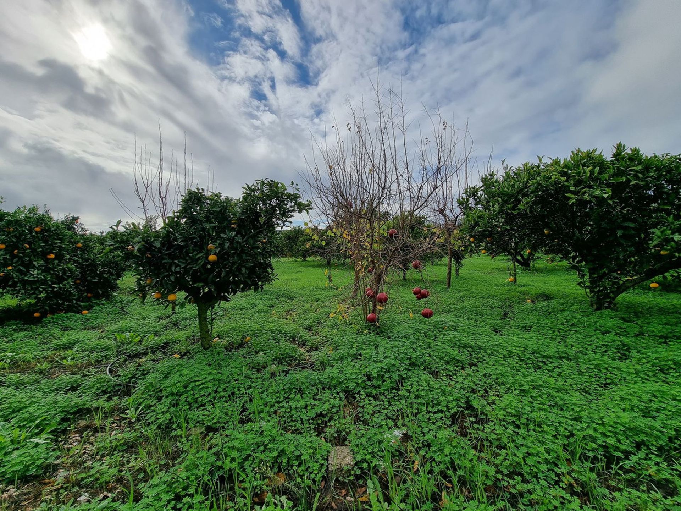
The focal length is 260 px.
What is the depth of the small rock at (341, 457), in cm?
202.5
